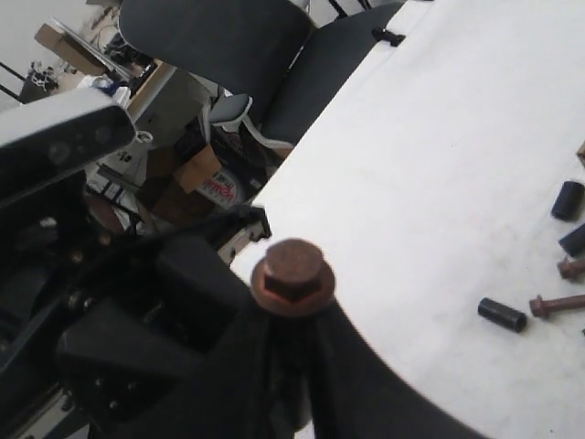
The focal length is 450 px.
- I'd like the distance from the camera to pixel [65, 327]. Answer in a sentence.
- The camera depth at pixel [65, 327] is 16.0 cm.
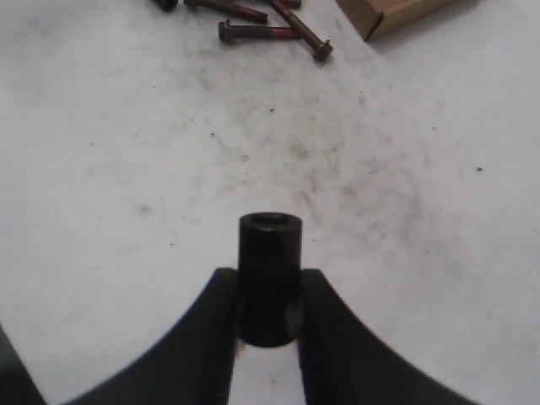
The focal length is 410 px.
- I'd like the distance from the camera to pixel [40, 329]. Answer in a sentence.
- The camera depth at pixel [40, 329] is 28.6 cm.
